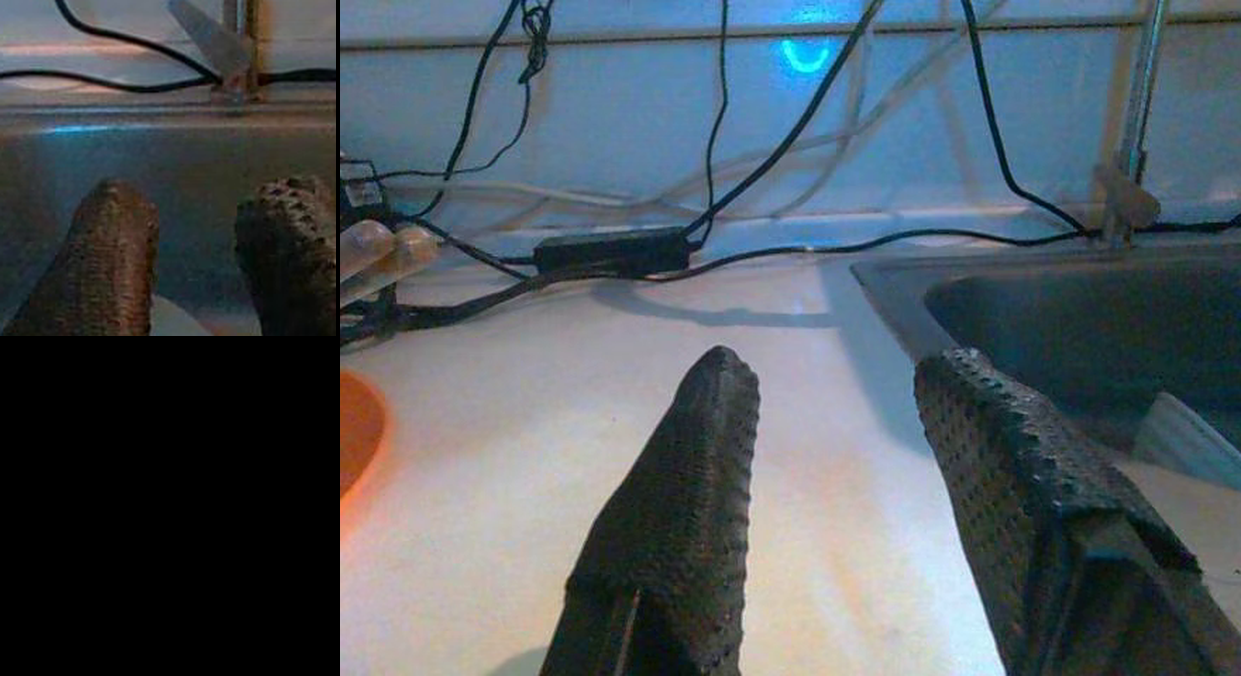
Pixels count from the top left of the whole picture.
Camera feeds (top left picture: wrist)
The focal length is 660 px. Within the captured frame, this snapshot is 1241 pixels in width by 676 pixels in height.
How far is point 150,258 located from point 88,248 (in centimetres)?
1.2

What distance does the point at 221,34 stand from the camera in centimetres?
45.4

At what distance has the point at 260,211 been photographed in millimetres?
93

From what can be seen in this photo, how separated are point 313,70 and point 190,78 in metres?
0.10

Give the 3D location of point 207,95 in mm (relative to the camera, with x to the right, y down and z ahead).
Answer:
(30, -58, 513)

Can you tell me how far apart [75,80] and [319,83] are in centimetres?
19.9

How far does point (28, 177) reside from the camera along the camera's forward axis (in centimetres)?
46.0

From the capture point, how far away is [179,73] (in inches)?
20.74

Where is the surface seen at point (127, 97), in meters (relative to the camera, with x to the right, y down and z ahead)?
(-0.032, -0.056, 0.516)

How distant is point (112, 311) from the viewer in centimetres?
6.9

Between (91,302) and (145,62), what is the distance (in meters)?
0.47

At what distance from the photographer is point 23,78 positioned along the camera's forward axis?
1.770ft

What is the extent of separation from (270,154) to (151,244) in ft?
1.25

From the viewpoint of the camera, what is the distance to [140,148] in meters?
0.46

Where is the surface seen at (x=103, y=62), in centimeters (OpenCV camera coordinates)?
(-5.3, -8.6, 53.1)

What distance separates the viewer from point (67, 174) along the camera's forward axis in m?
0.47

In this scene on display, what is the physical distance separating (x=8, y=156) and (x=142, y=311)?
0.40 m

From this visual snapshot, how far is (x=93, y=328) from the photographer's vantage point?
6.6cm
